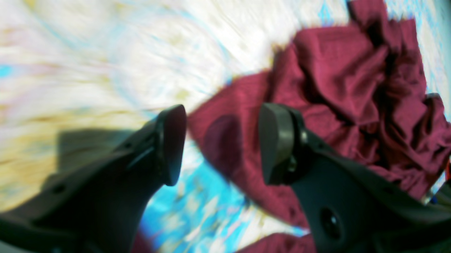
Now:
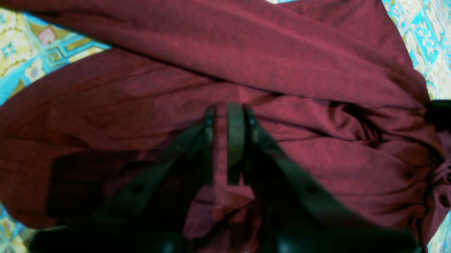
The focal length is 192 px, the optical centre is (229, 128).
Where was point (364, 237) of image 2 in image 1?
on the gripper
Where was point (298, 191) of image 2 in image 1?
on the gripper
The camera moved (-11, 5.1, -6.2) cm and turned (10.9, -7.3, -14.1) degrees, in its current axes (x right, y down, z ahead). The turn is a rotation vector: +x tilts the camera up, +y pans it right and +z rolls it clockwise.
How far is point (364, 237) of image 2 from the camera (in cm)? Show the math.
Same point in image 1: it moves with the camera, so can't triangulate
Depth by eye ~ 4.1 cm
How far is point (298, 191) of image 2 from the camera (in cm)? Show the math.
Same point in image 1: it moves with the camera, so can't triangulate
Depth by eye ~ 6.2 cm
